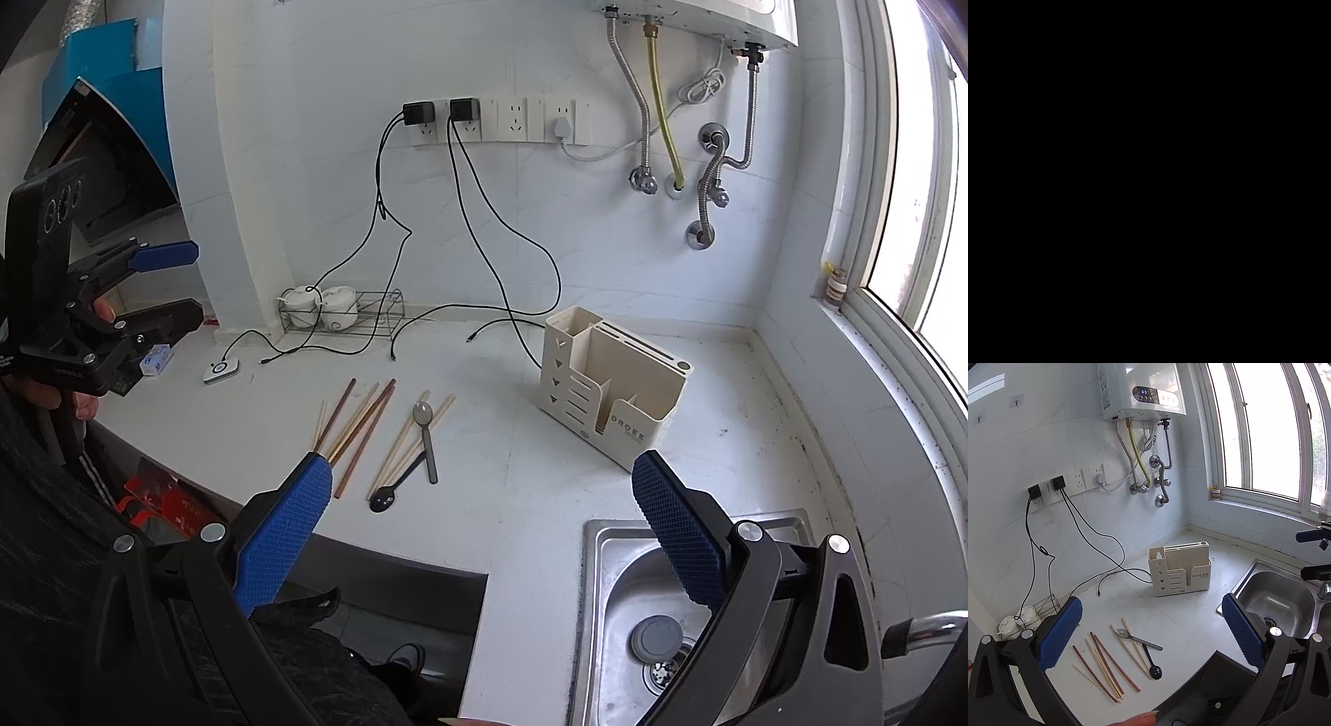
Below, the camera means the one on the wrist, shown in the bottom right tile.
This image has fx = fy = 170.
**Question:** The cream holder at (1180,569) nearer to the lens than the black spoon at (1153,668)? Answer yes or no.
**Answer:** No

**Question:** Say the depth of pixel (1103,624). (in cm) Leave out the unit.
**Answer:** 54.2

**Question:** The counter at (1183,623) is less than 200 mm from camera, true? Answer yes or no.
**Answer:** No

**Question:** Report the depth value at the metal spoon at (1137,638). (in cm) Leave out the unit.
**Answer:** 47.0

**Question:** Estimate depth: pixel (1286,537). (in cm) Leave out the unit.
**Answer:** 61.0

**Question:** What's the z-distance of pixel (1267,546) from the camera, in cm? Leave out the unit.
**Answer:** 71.1

